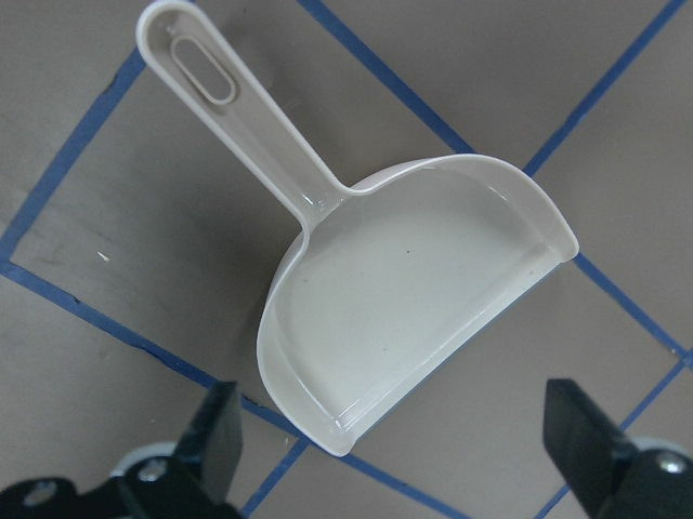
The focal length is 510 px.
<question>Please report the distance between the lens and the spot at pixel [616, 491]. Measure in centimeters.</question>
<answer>about 7.9 cm</answer>
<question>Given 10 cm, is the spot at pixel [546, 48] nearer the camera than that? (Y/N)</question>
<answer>N</answer>
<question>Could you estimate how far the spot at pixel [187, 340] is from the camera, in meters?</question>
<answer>about 0.345 m</answer>
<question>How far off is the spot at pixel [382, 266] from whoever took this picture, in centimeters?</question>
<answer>about 35.7 cm</answer>
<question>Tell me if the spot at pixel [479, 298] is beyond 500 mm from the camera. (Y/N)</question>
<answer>N</answer>
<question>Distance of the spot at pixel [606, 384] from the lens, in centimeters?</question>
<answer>about 43.3 cm</answer>
